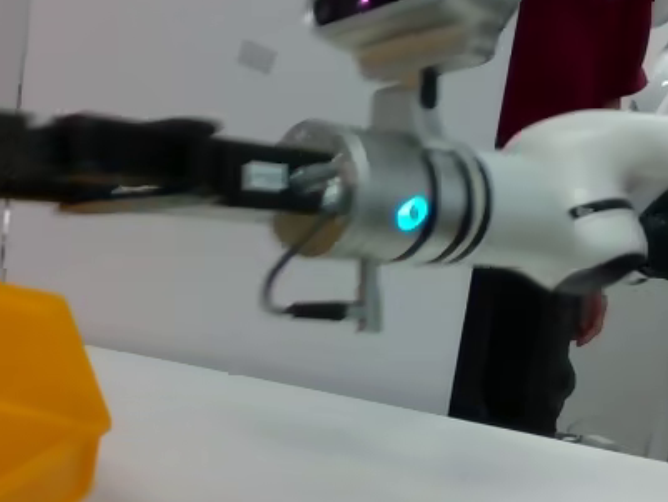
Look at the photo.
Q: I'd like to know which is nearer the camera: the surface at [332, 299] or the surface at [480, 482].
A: surface at [480, 482]
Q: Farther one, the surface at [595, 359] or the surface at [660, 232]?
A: surface at [595, 359]
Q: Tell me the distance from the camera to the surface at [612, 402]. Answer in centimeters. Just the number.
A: 259.5
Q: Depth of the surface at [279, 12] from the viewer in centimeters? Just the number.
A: 82.9
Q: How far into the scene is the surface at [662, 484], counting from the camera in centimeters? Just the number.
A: 74.0
